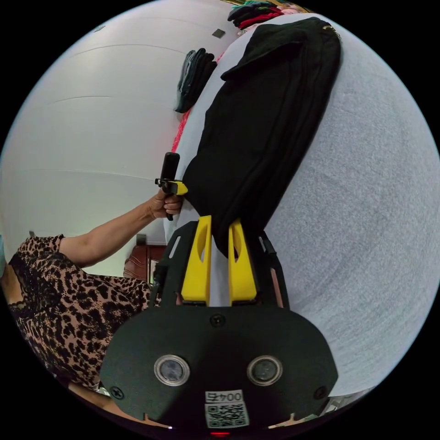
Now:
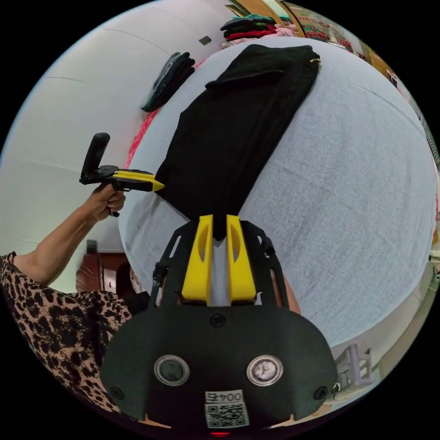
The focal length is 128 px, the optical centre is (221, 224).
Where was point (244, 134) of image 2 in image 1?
[268, 129]
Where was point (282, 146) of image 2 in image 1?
[320, 141]
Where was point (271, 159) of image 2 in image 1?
[305, 161]
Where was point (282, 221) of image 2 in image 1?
[313, 256]
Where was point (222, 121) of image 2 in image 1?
[243, 115]
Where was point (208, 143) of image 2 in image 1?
[230, 145]
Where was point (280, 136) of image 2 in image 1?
[316, 126]
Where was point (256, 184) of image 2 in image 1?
[285, 197]
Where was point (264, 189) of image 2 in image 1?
[295, 205]
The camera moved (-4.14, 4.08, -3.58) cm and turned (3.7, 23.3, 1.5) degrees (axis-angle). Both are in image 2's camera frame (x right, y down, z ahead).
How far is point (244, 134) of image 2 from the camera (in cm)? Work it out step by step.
In image 1: (268, 129)
Lens distortion: too large to triangulate
Depth ≈ 18.5 cm
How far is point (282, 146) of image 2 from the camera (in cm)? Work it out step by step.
In image 1: (320, 141)
Lens distortion: too large to triangulate
Depth ≈ 16.9 cm
